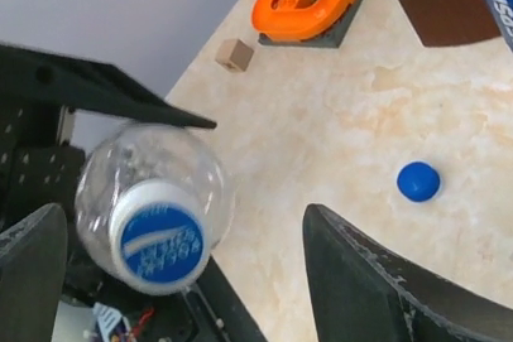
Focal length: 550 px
To stop the blue cap located at column 417, row 178 from being pushed sideways into the white cap located at column 161, row 249, which side of the blue cap located at column 417, row 178 should a stopper go on, right or left, as the camera sees it? Answer: Left.
Is the sign of range_to(the white cap located at column 161, row 249) minus range_to(the blue cap located at column 417, row 178) positive or negative? Answer: Negative.
With equal real widths, which would appear narrower in the image: the blue cap located at column 417, row 178 or the white cap located at column 161, row 249? Answer: The blue cap.
With a barrier placed midway between the white cap located at column 161, row 249 and the blue cap located at column 417, row 178, which side of it in the image, left or right, would the arm reach to grab the blue cap located at column 417, row 178? Answer: Right.
